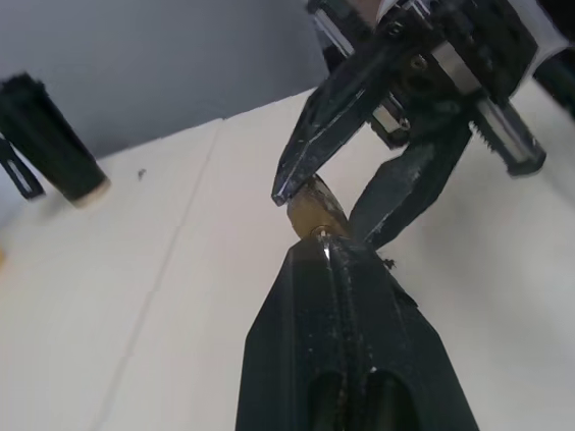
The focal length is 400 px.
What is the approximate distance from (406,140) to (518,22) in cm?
5.3

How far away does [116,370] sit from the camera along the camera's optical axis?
1.077ft

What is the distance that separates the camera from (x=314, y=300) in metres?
0.069

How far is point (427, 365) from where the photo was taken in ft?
0.196

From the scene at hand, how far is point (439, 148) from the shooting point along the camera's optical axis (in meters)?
0.135

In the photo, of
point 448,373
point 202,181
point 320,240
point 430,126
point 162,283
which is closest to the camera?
point 448,373

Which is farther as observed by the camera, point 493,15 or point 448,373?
point 493,15

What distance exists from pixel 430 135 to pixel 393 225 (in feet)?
0.143

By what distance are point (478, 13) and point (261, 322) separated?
0.115 metres

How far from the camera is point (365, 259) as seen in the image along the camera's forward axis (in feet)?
0.256

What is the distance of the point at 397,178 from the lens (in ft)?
0.435

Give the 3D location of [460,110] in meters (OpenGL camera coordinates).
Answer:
(0.060, 0.037, -0.137)

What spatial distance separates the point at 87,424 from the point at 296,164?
29.5 cm

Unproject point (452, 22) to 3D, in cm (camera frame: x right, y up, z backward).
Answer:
(5.0, 5.8, -11.8)

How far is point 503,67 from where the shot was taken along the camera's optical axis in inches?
5.00

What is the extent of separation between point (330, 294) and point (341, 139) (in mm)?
62

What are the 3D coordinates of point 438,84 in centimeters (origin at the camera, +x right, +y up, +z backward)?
(5.1, 4.5, -13.3)

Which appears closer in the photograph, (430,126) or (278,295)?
(278,295)

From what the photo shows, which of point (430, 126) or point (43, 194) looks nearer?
point (430, 126)

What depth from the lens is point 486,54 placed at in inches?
4.89

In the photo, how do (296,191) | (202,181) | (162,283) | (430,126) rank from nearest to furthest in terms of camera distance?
(296,191), (430,126), (162,283), (202,181)

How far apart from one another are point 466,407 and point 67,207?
708 mm

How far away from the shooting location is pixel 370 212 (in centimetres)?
12.4
